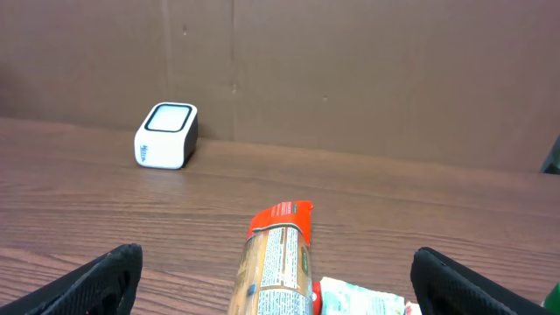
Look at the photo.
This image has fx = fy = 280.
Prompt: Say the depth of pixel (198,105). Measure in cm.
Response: 62.4

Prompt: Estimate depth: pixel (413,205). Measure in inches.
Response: 17.8

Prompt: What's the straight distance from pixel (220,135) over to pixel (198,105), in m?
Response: 0.081

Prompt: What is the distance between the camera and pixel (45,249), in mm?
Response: 326

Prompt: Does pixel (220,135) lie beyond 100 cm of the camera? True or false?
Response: false

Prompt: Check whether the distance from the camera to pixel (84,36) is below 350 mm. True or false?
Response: false

